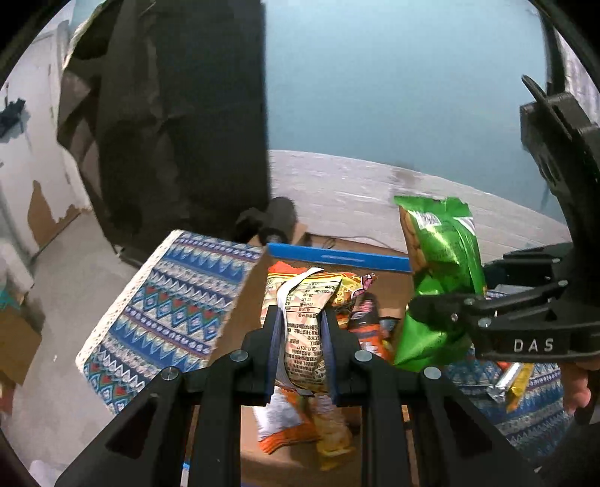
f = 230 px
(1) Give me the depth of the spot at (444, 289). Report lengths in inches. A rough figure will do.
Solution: About 5 inches
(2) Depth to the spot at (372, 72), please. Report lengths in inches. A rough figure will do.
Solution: About 22 inches
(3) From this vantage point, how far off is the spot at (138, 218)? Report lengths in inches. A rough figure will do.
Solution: About 21 inches
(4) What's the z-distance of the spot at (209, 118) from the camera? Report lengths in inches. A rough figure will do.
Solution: About 19 inches
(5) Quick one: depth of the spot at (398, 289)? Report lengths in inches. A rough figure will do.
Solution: About 13 inches
